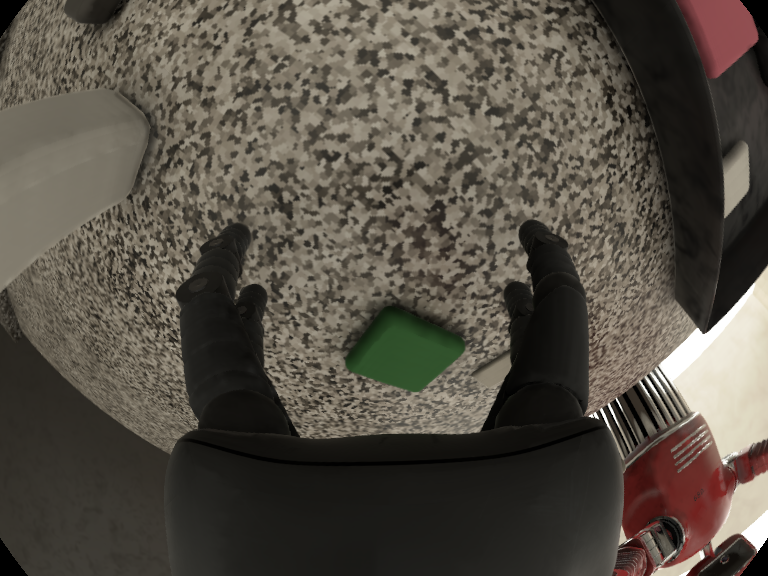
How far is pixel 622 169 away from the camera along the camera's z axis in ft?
0.424

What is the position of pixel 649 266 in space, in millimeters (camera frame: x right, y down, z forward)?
(250, -20, 174)

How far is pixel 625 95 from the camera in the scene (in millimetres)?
99

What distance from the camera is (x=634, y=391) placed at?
1.506 feet

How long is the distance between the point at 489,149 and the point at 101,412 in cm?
103.7

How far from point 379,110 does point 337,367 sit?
199 millimetres

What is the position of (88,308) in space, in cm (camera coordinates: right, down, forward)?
(-36.2, 2.5, 19.7)

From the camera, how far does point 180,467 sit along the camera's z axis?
2.6cm

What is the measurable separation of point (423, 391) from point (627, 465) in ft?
2.112

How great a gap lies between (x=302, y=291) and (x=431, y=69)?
0.159 m

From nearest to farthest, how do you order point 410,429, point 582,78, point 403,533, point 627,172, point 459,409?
point 403,533
point 582,78
point 627,172
point 459,409
point 410,429

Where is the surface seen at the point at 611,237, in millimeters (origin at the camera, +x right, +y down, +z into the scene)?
(176, -39, 160)

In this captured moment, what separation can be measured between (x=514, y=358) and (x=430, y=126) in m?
0.120

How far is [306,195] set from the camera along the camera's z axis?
0.484 feet

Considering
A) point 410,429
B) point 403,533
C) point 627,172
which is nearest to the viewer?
point 403,533

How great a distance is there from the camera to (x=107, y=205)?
10.4cm

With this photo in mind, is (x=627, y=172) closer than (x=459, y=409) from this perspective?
Yes

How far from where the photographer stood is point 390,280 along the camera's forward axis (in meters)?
0.181

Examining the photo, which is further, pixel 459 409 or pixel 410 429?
pixel 410 429

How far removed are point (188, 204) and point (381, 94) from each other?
0.452 feet

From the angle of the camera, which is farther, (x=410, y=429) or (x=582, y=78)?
(x=410, y=429)

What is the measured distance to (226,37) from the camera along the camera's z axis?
3.48 inches

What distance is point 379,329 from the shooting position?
18.4 cm
